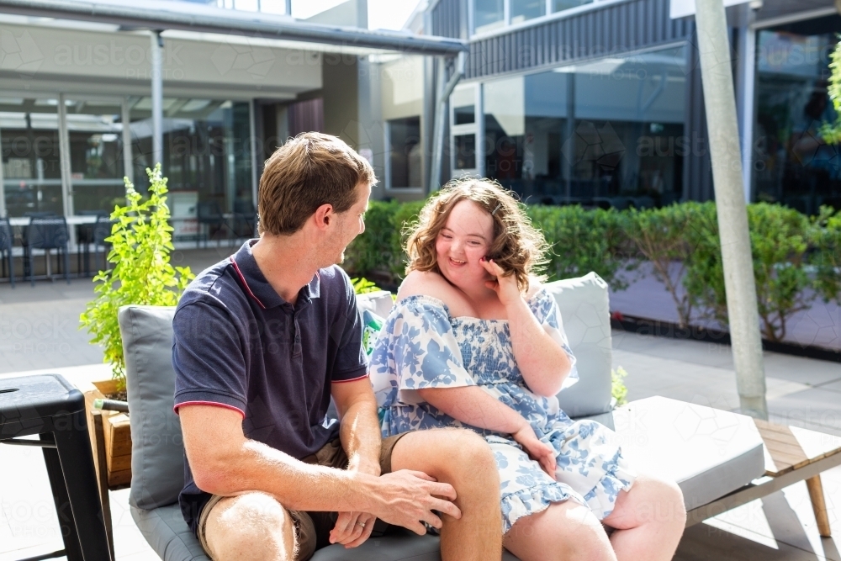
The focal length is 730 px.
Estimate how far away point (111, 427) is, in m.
2.344
